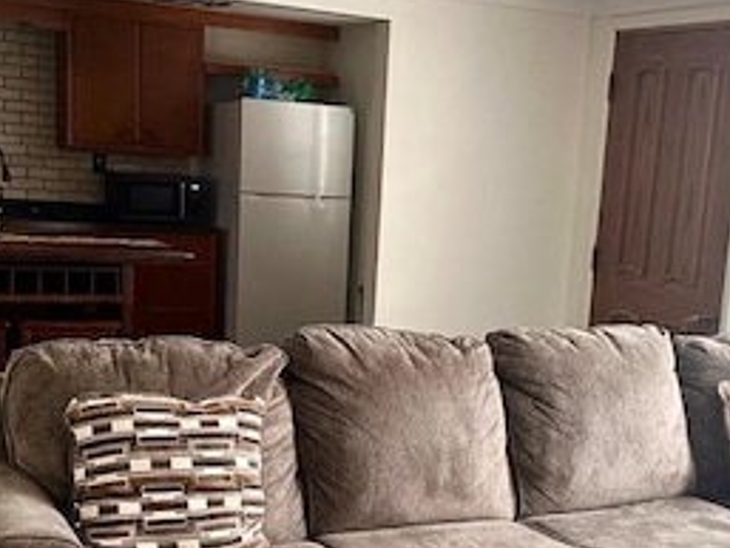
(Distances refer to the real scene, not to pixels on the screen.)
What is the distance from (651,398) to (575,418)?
0.29m

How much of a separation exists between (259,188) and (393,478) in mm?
3481

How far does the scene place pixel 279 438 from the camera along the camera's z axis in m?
2.99

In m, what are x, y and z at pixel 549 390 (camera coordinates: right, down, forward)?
(0.52, 0.32, 3.37)

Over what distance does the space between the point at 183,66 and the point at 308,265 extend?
137 cm

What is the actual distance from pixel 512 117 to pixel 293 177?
115 cm

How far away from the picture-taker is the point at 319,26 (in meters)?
6.93

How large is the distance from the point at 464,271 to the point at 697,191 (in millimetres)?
1353

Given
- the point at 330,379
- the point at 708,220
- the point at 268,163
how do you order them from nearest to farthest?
the point at 330,379 → the point at 708,220 → the point at 268,163

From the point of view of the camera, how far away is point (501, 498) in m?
3.24

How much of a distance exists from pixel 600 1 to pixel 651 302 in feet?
5.11

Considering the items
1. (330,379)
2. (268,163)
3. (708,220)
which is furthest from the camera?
(268,163)

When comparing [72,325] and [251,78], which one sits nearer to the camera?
[72,325]

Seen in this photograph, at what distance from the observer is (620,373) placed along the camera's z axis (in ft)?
11.4

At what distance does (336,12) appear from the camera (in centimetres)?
578

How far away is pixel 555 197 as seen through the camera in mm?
6343

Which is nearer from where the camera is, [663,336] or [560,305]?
[663,336]

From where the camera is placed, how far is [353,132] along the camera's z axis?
639 cm

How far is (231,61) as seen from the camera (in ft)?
23.2

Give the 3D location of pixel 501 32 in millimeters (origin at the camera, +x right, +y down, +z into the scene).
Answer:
(675, -1169, 6131)

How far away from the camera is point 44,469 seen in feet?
9.07

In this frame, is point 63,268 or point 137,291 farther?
point 137,291

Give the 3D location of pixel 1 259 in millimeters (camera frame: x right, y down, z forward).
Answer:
(-1521, -48, 5275)
